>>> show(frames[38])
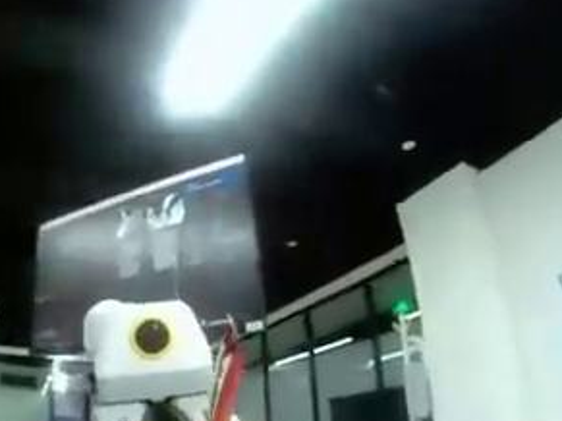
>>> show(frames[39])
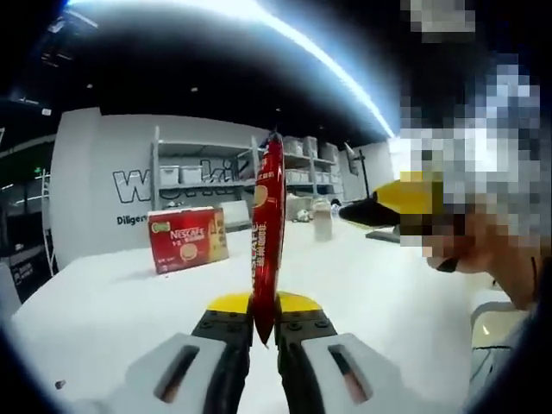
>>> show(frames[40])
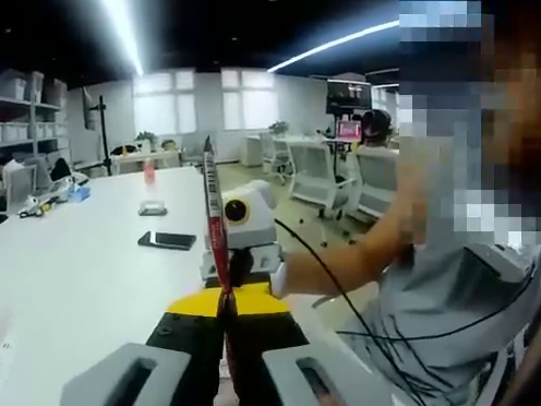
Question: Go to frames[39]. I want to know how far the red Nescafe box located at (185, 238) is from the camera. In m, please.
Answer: 0.49 m.

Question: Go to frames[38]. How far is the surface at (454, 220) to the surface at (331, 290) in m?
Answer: 2.05 m.

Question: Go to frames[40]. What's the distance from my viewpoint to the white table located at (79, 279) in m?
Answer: 0.38 m.

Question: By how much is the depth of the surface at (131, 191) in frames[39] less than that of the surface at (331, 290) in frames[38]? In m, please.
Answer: 2.50 m.

